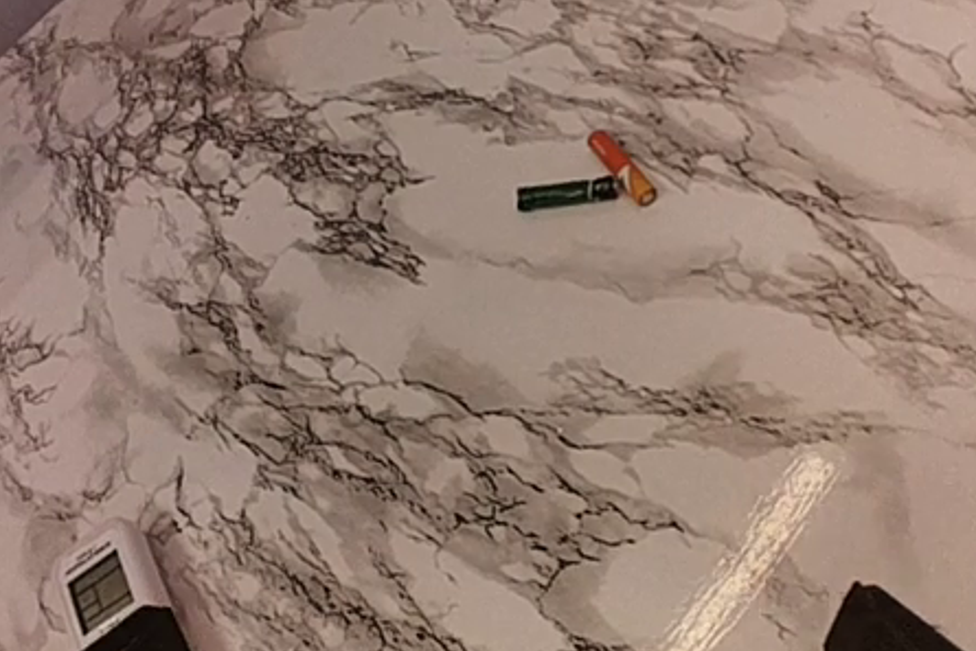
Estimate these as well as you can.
Imagine someone sliding the green battery @ (x=536, y=198) over to the face-up remote control @ (x=110, y=577). Right or left, in the image?
1) right
2) left

2)

To get to the green battery @ (x=536, y=198), does the face-up remote control @ (x=110, y=577) need to travel up or down in the frame?
1) down
2) up

2)

